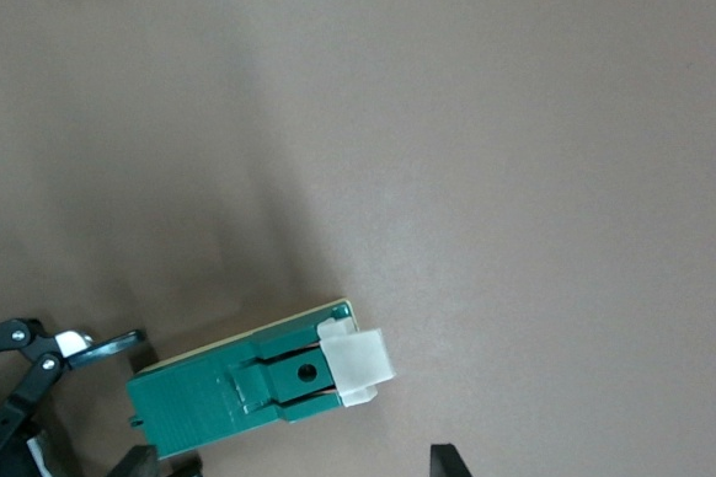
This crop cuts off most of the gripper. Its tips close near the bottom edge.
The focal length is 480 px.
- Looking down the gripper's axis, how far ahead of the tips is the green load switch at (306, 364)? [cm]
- 6.4 cm
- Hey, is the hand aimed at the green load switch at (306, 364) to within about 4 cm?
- yes
